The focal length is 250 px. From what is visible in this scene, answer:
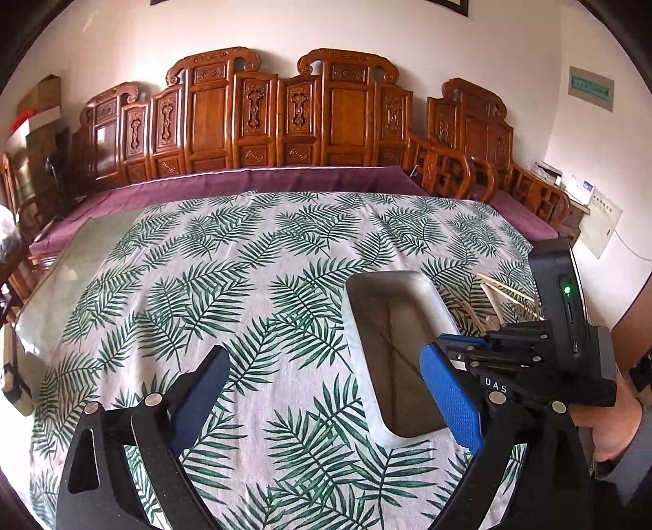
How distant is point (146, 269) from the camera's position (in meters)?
0.373

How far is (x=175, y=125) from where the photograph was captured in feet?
3.102

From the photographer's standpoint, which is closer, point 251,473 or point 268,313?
point 251,473

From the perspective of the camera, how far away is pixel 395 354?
29.3 cm

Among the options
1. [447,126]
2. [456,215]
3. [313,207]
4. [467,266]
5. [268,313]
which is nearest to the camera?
[268,313]

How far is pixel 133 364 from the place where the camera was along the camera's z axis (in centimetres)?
23.9

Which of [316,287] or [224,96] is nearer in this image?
[316,287]

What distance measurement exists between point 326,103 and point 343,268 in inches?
40.84

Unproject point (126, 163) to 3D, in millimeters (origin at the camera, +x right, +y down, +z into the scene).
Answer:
(-1117, -642, 966)

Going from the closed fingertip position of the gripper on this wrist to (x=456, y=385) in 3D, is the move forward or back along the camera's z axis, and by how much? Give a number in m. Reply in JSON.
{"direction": "back", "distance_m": 0.049}

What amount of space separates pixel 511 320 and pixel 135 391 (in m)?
0.563

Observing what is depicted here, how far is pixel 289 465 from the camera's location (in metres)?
0.188

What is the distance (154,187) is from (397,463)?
1.321m

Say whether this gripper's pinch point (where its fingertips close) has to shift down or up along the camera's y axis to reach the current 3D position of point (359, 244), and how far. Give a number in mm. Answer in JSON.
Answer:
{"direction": "up", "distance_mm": 98}

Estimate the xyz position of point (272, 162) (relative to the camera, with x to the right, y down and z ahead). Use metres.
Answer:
(-0.266, -0.572, 1.136)

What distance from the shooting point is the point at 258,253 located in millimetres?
425

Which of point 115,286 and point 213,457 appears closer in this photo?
point 213,457

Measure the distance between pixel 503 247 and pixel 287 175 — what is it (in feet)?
2.880

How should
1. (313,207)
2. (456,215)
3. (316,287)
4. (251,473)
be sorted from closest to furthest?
(251,473), (316,287), (313,207), (456,215)

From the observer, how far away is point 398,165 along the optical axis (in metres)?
1.214

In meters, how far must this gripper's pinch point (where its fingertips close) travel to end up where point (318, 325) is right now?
0.192

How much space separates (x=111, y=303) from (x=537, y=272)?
52.2 centimetres

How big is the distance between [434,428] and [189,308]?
35.1 cm

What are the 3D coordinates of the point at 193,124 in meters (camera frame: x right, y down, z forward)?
(-0.671, -0.773, 0.967)

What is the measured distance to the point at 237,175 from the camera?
1.012 meters

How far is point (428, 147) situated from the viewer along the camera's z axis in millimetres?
942

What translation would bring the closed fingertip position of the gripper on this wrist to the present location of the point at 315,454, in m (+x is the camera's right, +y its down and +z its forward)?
(-0.010, 0.137, 0.069)
